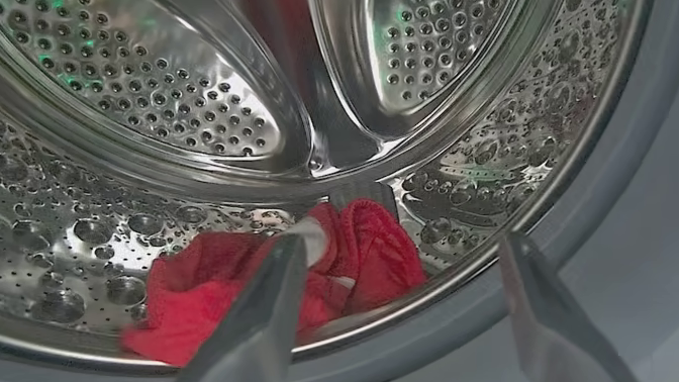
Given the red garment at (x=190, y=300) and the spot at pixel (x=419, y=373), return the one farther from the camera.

The more distant is the red garment at (x=190, y=300).

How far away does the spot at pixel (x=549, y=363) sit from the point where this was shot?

The depth is 7.4 centimetres.

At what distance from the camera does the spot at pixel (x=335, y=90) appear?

Looks like 43.0 centimetres.

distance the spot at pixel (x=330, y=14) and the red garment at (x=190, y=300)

It comes to 26.6 centimetres.

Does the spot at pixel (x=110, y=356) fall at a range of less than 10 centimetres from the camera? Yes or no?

No.

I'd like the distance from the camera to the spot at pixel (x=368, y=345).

That's 20.9 centimetres.

